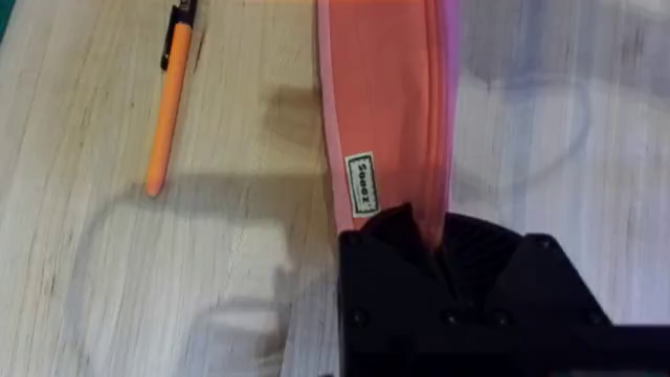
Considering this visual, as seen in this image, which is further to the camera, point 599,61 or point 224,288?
point 599,61

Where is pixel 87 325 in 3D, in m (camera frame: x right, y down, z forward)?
(-0.149, 0.081, 0.233)

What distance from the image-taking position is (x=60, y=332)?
0.230 meters

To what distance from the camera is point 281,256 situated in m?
0.254

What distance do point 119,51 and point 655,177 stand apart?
41.0cm

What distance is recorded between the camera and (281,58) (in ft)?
0.876

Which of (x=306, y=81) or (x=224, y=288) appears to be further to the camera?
(x=306, y=81)

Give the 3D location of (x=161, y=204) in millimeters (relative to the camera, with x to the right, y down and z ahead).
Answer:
(-110, 8, 246)

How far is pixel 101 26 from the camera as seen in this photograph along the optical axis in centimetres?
25.1

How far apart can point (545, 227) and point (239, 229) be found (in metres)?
0.224

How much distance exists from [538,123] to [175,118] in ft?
0.871

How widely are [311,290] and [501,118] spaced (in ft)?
0.623

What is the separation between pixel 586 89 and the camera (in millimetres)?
303

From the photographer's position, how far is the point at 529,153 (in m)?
0.289

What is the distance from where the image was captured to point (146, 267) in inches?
9.48

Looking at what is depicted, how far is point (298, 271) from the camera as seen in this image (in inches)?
10.02
